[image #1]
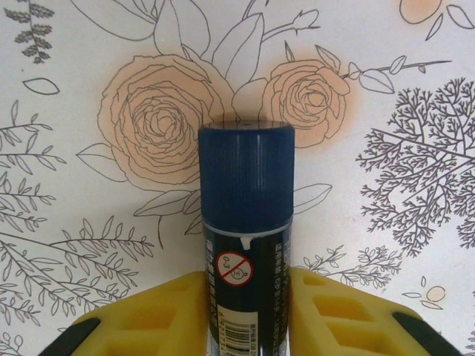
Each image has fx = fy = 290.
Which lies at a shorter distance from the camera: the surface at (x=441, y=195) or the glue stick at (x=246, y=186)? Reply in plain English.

Looks like the glue stick at (x=246, y=186).

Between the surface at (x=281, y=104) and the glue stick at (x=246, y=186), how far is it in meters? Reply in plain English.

Estimated: 0.032 m.

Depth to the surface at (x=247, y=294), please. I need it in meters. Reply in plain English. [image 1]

Around 0.076 m.

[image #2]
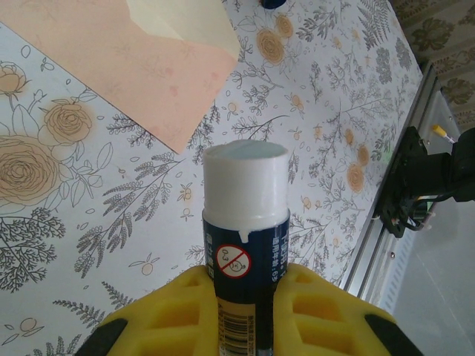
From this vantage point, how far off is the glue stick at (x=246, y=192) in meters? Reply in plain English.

Somewhere near 0.069 m.

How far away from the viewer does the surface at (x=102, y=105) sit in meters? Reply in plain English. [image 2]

Roughly 0.205 m from the viewpoint.

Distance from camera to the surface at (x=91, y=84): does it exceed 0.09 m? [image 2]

yep

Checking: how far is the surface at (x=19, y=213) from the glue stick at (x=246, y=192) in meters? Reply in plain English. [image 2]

Estimated: 0.167 m.

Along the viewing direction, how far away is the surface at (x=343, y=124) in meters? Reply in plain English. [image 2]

I'd say 0.386 m.

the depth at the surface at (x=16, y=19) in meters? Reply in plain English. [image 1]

The depth is 0.076 m.

